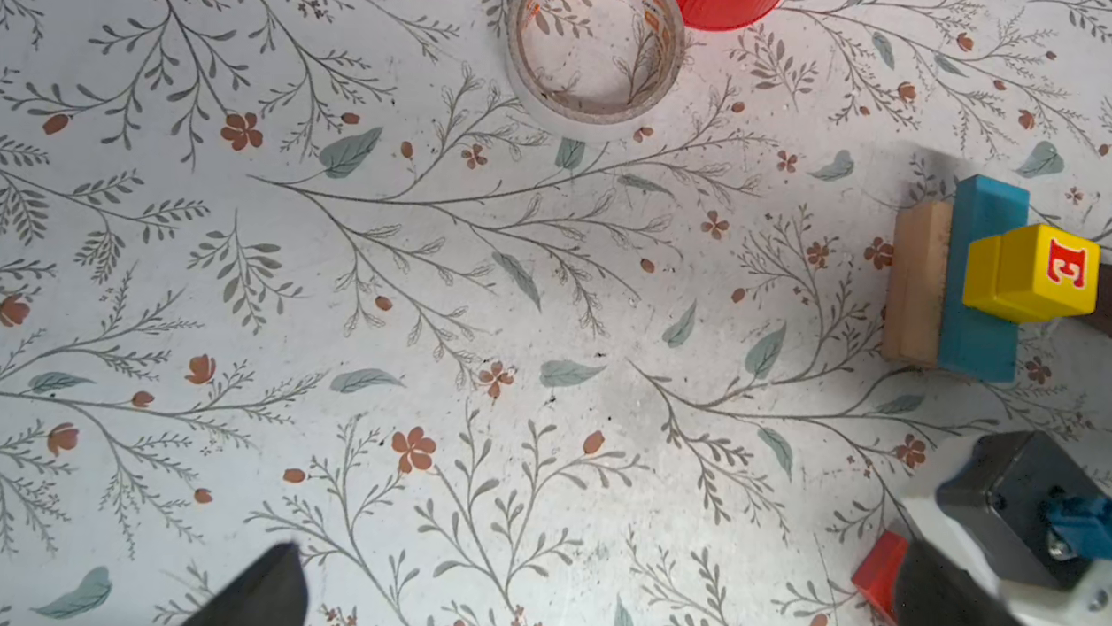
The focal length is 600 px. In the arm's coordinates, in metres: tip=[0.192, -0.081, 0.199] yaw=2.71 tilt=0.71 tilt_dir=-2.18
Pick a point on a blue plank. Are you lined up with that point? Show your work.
Blue plank: pixel (982, 348)
Going straight down, the gripper lands at: (532, 457)
Gap right in the image ≈ 0.204 m
Gap up in the image ≈ 0.043 m
Image right, in the arm's axes = (cos(yaw), sin(yaw)) = (cos(2.71), sin(2.71)) = (-0.908, 0.418)
Image up, in the arm's axes = (-sin(yaw), cos(yaw)) = (-0.418, -0.908)
Move = gap right × image right + gap up × image up = 0.204 × (-0.908, 0.418) + 0.043 × (-0.418, -0.908) = (-0.203, 0.046) m
Goal = tip + move = (0.192, -0.081) + (-0.203, 0.046) = (-0.011, -0.035) m
Length of the move = √((-0.203)² + 0.046²) = 0.208 m
Lined up (within 0.02 m)? 0.208 ≥ 0.02, so no
